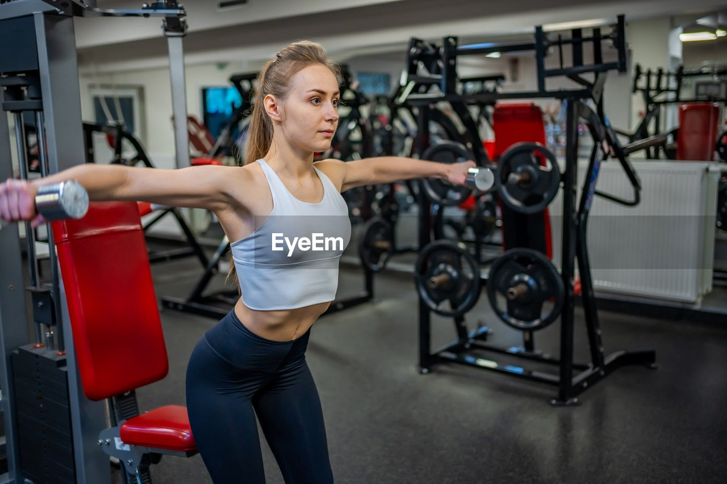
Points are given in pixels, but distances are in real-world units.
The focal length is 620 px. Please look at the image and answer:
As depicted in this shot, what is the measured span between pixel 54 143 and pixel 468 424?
200 cm

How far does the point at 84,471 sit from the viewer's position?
1.81 metres

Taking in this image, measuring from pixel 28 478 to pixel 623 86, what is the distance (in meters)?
4.96

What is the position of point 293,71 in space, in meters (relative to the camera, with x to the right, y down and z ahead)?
(-0.15, -0.36, 1.31)

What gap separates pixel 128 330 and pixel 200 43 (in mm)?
6132

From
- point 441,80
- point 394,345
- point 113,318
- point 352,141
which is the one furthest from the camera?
point 352,141

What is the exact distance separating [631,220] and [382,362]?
2.15 metres

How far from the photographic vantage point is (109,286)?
63.7 inches

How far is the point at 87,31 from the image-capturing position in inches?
287

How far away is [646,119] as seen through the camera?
448 cm

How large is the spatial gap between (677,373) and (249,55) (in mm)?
5274

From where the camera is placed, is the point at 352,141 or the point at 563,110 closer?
the point at 563,110

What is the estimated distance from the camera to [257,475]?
1.35m

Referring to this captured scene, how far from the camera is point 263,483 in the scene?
1.38m

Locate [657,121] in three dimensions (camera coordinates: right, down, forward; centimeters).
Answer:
(223, -92, 469)

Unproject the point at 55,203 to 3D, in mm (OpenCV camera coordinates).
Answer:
(-457, -57, 920)

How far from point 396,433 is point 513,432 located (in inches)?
19.9

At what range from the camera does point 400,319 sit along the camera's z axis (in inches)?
172

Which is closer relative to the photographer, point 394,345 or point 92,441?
point 92,441

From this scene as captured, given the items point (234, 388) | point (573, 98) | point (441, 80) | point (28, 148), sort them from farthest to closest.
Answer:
point (441, 80), point (573, 98), point (28, 148), point (234, 388)

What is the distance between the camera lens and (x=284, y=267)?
1276 mm

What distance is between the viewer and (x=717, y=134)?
4.24 meters

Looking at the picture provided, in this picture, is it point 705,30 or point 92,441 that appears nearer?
point 92,441
